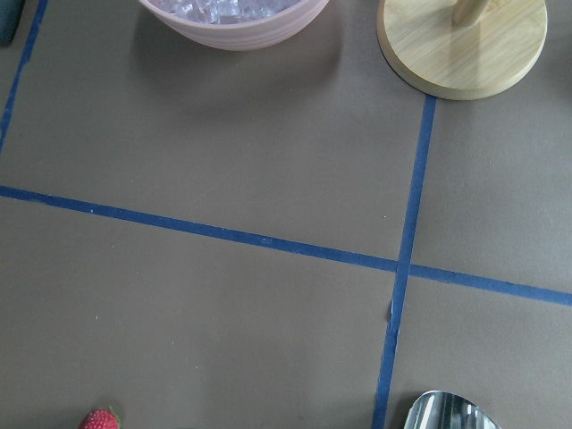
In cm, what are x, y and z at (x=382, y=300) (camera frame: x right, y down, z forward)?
(8.1, 7.4, 35.0)

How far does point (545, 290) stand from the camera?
0.341 m

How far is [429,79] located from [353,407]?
0.287 meters

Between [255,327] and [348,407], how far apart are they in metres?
0.100

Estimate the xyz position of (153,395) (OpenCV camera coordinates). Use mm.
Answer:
(-115, 156, 354)

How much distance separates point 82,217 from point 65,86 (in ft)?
0.438

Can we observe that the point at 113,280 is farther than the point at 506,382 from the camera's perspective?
Yes

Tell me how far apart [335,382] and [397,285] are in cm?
9.6

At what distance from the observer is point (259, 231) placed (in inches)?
14.47

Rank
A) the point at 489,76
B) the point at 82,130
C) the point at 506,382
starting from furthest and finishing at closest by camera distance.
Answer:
1. the point at 82,130
2. the point at 489,76
3. the point at 506,382

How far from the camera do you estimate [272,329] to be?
35.4 cm

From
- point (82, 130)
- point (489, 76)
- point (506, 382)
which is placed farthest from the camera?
point (82, 130)

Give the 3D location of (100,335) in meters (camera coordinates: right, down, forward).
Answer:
(-0.165, 0.108, 0.365)

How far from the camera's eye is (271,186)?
1.224ft

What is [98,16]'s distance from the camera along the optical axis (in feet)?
1.357

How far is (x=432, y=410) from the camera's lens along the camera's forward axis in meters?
0.324

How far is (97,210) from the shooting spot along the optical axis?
38.3 cm

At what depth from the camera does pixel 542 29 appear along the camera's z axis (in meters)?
0.361

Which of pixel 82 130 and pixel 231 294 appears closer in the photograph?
pixel 231 294

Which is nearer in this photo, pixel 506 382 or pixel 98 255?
pixel 506 382

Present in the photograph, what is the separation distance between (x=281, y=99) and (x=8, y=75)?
277 mm

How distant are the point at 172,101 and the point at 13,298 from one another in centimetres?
23.3

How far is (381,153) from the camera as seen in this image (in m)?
0.369
